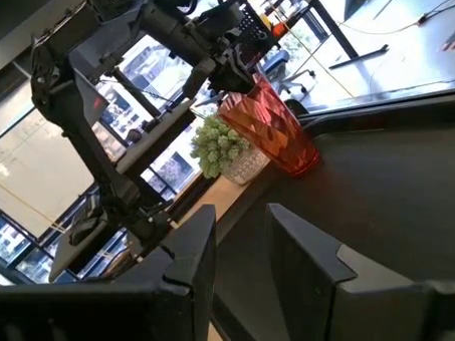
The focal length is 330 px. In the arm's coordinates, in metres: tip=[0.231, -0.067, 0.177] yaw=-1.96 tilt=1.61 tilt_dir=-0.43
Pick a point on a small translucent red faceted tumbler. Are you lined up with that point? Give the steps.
Small translucent red faceted tumbler: pixel (254, 111)
Where the gripper would land if lowered vertically: below the picture
Gap right in the picture ≈ 0.023 m
Gap up in the picture ≈ 0.374 m
Picture right, in the arm's axes = (cos(yaw), sin(yaw)) = (cos(-1.96), sin(-1.96)) = (-0.379, -0.925)
Picture up, in the arm's axes = (-sin(yaw), cos(yaw)) = (0.925, -0.379)
Move = gap right × picture right + gap up × picture up = 0.023 × (-0.379, -0.925) + 0.374 × (0.925, -0.379) = (0.337, -0.163) m
Target = tip + move = (0.231, -0.067) + (0.337, -0.163) = (0.568, -0.230) m
Distance to move = √(0.337² + (-0.163)²) = 0.374 m
Lined up (within 0.02 m)? 0.374 ≥ 0.02, so no
